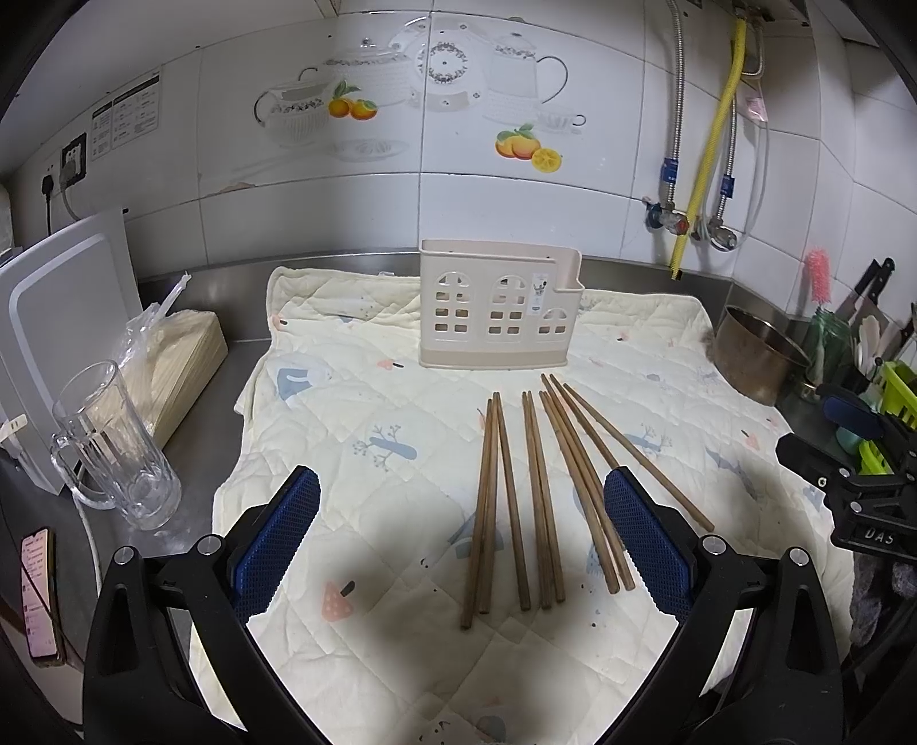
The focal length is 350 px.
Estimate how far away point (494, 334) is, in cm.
40.9
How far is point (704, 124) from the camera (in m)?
0.395
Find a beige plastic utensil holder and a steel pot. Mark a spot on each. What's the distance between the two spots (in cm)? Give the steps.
Beige plastic utensil holder: pixel (498, 306), depth ≈ 38.7 cm
Steel pot: pixel (752, 355), depth ≈ 38.5 cm
Gap in the image plane ≈ 38.6 cm
Depth gap = 38.7 − 38.5 = 0.2 cm
Total distance = √(gap in the image plane² + depth gap²) = √(38.6² + 0.2²) = 38.6 cm
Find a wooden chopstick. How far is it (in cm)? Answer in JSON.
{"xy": [501, 423], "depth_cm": 35.1}
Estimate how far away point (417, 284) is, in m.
0.456
